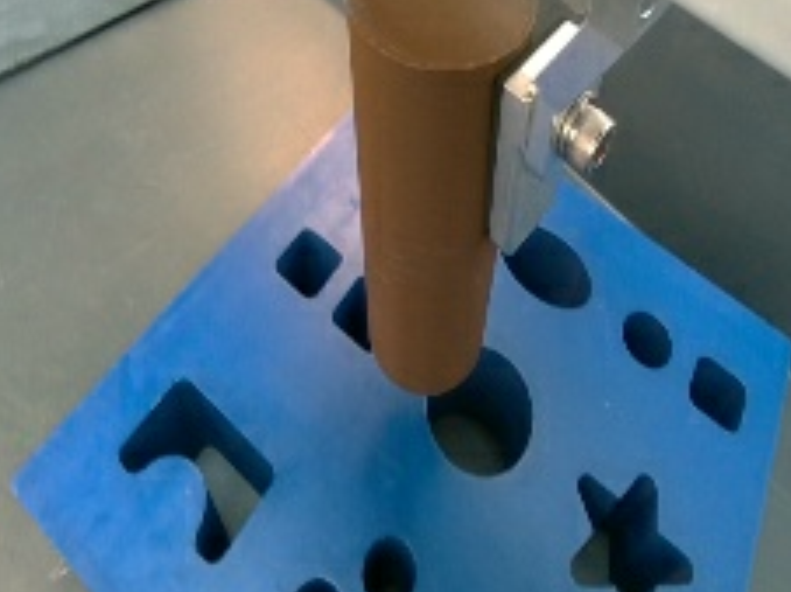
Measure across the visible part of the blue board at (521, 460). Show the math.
Real size ≈ 26.0 cm
Opposite edges: (102, 380), (762, 507)
Size in pixels = √((762 − 102)² + (507 − 380)²) = 672 px
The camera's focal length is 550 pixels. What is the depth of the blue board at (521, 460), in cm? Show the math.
Depth = focal length × real size / size in pixels = 550 × 26.0 / 672 = 21.3 cm
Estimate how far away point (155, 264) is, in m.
0.29
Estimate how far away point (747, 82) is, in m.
0.28
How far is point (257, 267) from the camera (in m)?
0.24
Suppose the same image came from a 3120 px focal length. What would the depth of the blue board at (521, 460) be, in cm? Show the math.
Depth = focal length × real size / size in pixels = 3120 × 26.0 / 672 = 120.7 cm
